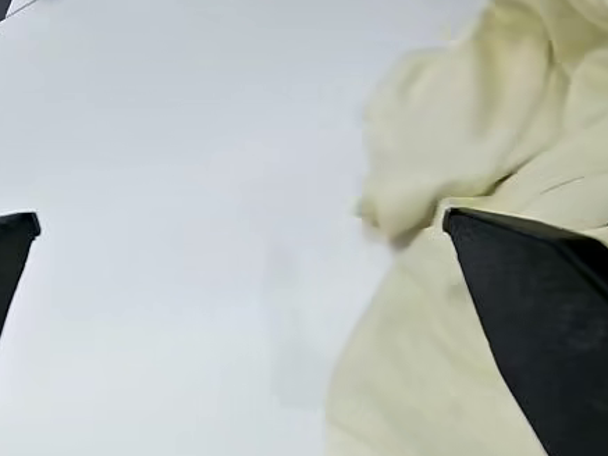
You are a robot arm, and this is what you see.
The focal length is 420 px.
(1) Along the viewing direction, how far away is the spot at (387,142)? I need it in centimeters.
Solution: about 26.4 centimeters
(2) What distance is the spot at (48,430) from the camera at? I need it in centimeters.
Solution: about 25.2 centimeters
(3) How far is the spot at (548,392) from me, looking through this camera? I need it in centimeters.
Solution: about 7.0 centimeters
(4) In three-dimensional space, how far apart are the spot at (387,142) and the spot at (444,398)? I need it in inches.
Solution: about 5.9 inches
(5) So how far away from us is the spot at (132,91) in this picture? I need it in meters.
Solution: about 0.434 meters
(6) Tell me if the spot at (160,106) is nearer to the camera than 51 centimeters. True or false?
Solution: true
